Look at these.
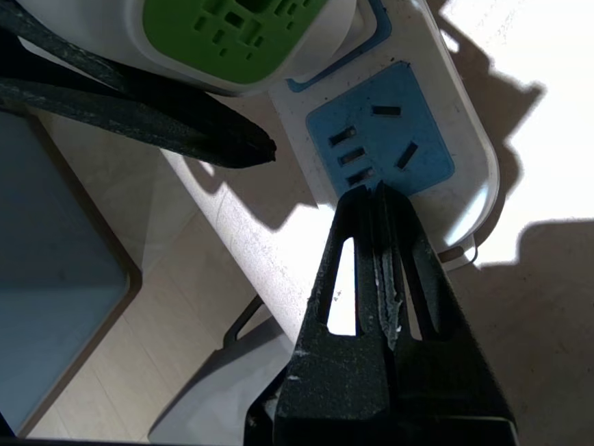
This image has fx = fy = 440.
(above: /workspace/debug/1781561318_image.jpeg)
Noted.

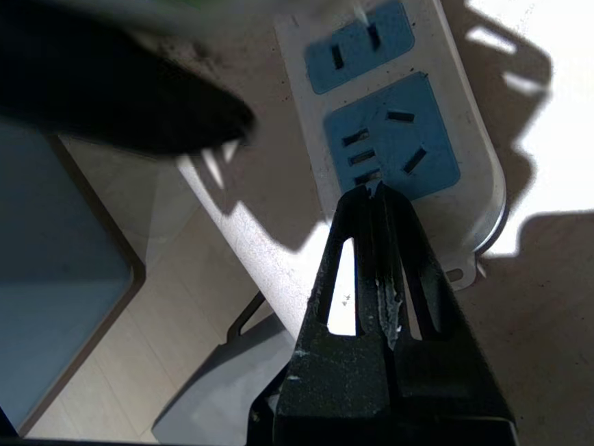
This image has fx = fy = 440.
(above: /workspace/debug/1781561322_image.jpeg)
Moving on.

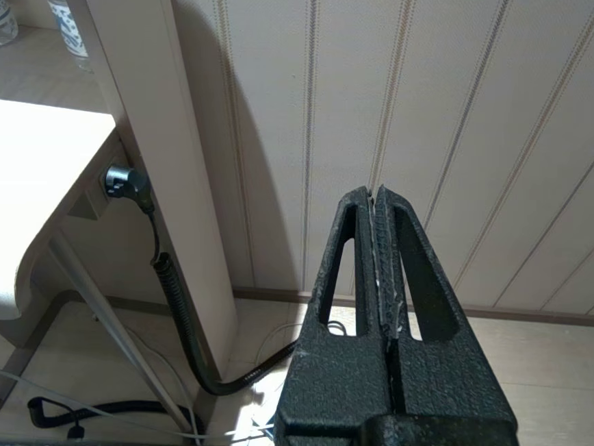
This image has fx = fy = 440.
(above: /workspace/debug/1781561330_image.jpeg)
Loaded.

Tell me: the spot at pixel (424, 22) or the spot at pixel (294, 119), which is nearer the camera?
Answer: Looks like the spot at pixel (424, 22).
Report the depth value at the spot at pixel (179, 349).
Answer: It's roughly 1.10 m from the lens.
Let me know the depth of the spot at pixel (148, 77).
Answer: About 0.50 m from the camera.
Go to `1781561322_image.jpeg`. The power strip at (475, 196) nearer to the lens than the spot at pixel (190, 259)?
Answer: Yes
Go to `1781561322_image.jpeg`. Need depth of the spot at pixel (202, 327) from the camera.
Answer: Its depth is about 1.12 m.
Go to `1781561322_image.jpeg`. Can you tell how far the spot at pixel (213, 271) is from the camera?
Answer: Close to 1.11 m.
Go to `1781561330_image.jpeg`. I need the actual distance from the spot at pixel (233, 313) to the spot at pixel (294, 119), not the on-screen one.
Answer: 0.56 m or so.
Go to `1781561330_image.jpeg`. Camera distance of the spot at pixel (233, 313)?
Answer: I'd estimate 1.08 m.
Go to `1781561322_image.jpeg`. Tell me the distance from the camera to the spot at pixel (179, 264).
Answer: The depth is 1.17 m.
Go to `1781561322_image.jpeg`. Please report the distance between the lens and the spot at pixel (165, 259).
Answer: I'd say 1.20 m.
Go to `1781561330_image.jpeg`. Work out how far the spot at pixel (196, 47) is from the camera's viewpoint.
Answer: Somewhere near 0.64 m.
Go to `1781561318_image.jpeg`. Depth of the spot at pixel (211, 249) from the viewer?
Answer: The spot at pixel (211, 249) sits about 1.10 m away.
